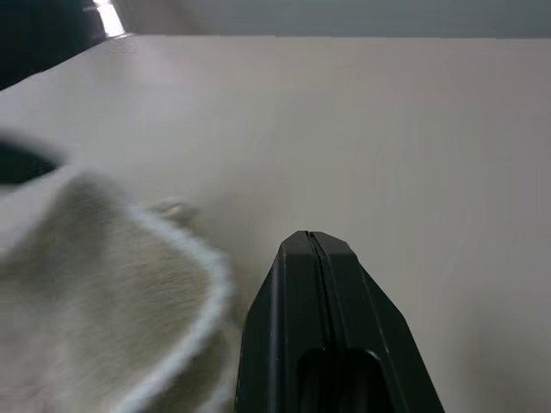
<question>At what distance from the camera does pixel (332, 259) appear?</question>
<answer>That's 7.2 centimeters.</answer>
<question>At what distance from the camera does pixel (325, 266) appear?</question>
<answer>That's 7.1 centimeters.</answer>
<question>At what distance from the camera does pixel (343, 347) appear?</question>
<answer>That's 5.8 centimeters.</answer>
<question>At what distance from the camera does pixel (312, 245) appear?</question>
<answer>That's 8.0 centimeters.</answer>
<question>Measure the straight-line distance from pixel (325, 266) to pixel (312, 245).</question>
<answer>Looks like 1.0 centimeters.</answer>
